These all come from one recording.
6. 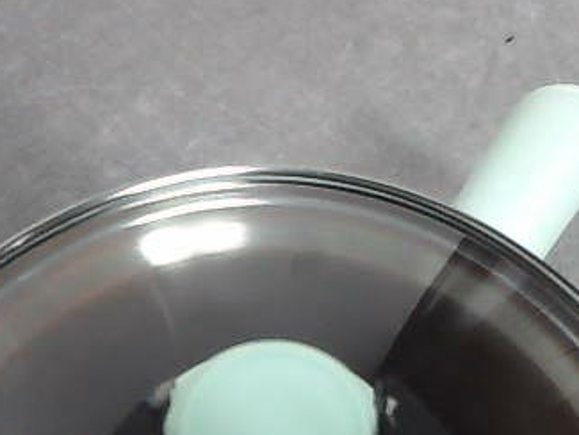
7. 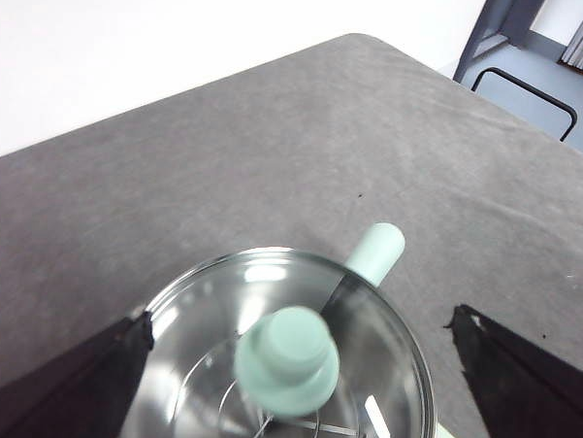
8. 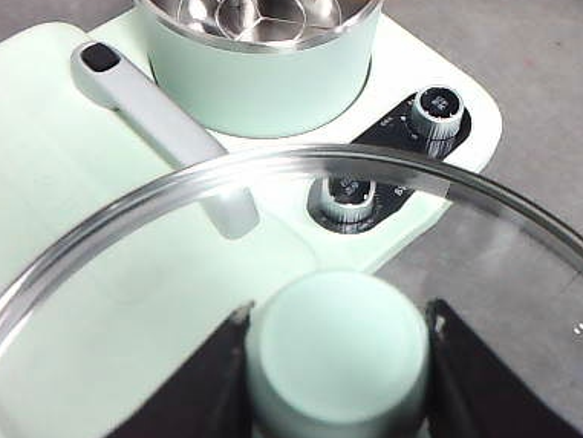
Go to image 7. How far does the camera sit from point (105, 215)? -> approximately 17.8 in
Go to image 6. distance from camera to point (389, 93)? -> approximately 15.7 in
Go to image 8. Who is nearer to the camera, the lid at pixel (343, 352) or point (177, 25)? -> the lid at pixel (343, 352)
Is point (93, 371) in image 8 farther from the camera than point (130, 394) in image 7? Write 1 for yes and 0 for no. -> 1
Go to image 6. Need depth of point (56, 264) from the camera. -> approximately 6.7 in
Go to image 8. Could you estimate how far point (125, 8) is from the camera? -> approximately 22.8 in
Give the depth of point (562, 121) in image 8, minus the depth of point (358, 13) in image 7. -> -11.5 in
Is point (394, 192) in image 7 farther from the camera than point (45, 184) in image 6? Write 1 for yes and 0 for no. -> 1
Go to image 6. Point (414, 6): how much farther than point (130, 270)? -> approximately 10.3 in
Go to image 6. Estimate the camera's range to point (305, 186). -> approximately 7.1 in
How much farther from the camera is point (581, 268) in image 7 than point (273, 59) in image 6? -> 3.9 in
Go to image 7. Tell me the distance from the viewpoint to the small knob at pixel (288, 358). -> approximately 7.5 in
